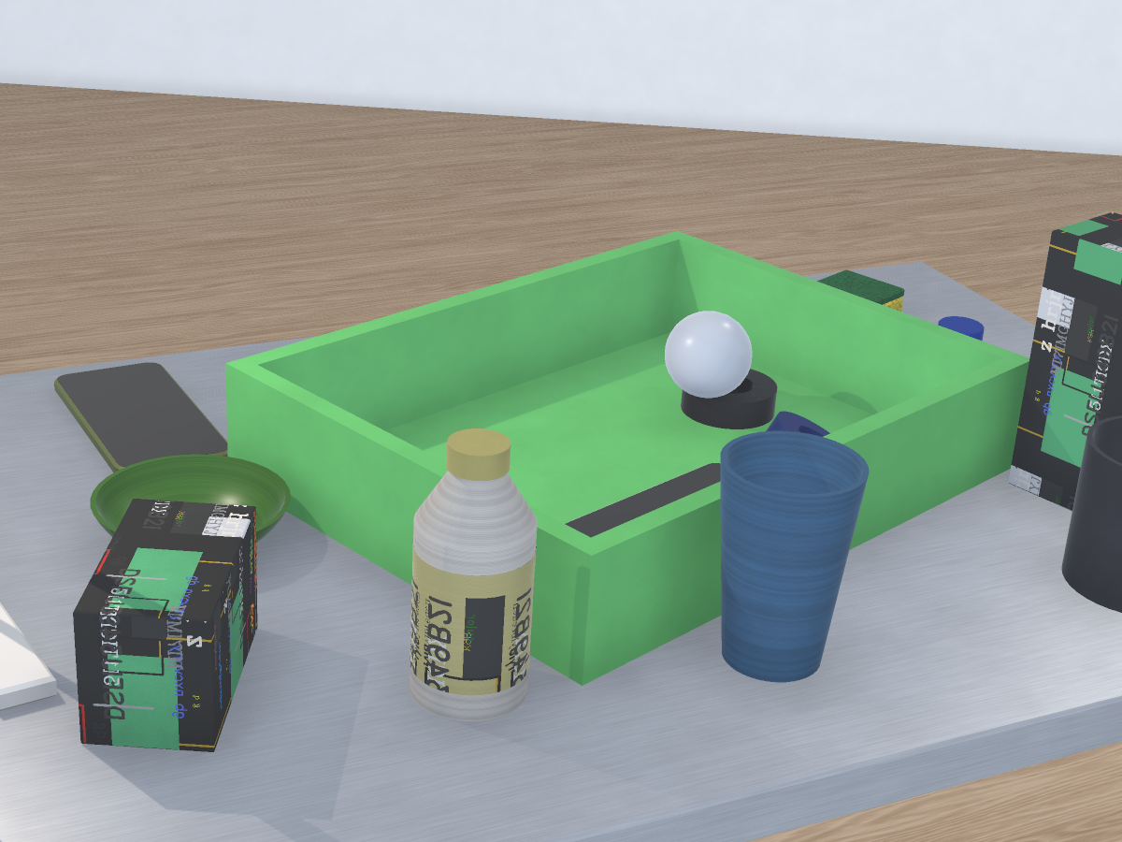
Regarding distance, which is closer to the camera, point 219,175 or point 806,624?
point 806,624

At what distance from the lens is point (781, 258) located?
3601 millimetres

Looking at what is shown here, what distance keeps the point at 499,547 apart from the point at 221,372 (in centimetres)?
45.7

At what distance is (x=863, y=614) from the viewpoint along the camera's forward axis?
1.031 metres

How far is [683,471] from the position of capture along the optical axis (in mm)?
1172

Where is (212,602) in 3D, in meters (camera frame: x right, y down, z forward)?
(-0.160, 0.084, 0.863)

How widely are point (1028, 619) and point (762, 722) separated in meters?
0.194

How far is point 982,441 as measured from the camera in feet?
3.839

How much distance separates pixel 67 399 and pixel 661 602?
44.9cm

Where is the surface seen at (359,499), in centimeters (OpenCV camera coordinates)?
(-11.2, 4.3, 104.6)

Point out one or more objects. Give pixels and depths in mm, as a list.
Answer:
- box (166, 626): 852 mm
- phone (137, 414): 1191 mm

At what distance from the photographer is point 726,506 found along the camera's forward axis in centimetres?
93.7

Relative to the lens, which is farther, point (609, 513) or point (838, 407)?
point (838, 407)

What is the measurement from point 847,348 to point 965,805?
3.038 feet

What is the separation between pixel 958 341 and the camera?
3.947 ft

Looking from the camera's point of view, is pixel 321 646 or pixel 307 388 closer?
pixel 321 646

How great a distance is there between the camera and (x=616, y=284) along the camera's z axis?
1.320 metres

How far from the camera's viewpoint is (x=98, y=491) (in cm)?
105.2
